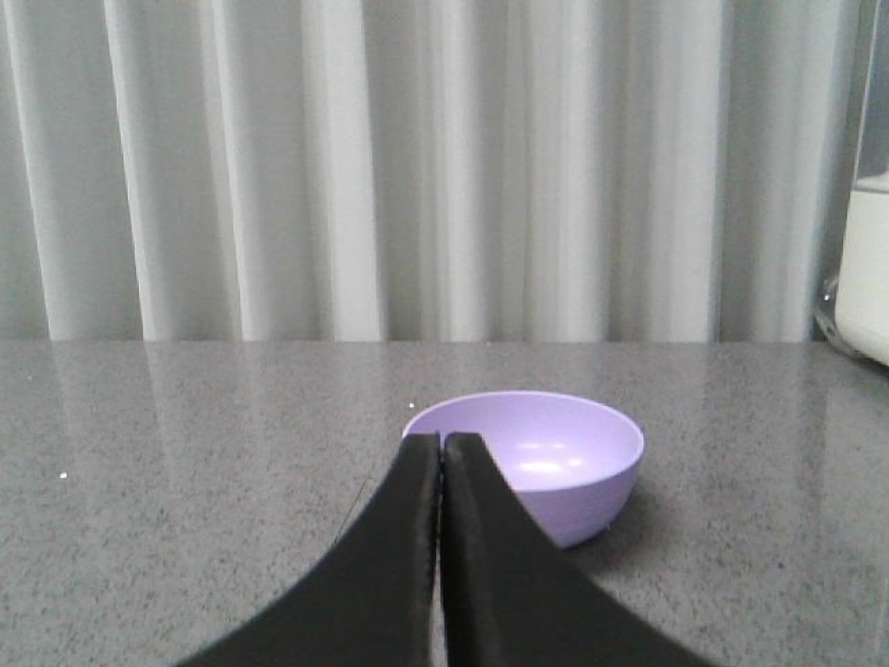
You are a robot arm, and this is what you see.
how far left or right do the fingers have to go to be in line with the bowl at x=566, y=450
Report lengths in centimeters. A rough figure will do. right by 8 centimetres
How much reach is still needed along the approach axis to get level with the bowl at x=566, y=450? Report lengths in centimeters. A rough figure will do. 27 centimetres
